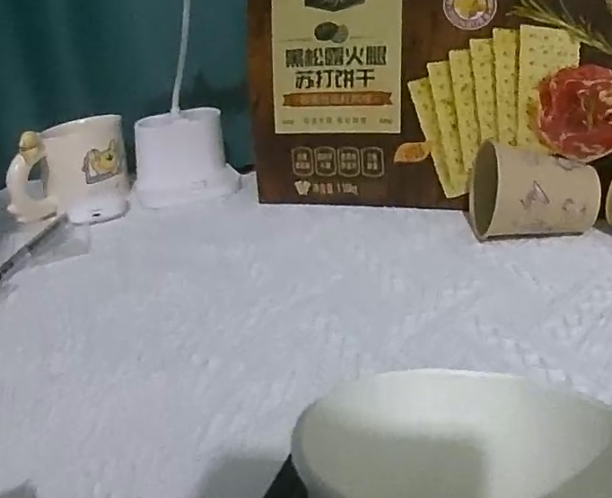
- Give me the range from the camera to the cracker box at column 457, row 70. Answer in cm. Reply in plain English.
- It's roughly 40.4 cm from the lens.
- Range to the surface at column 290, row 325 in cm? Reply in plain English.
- The camera is 30.7 cm from the surface at column 290, row 325.
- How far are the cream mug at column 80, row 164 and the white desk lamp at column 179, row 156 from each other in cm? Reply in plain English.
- 10.4 cm or so.
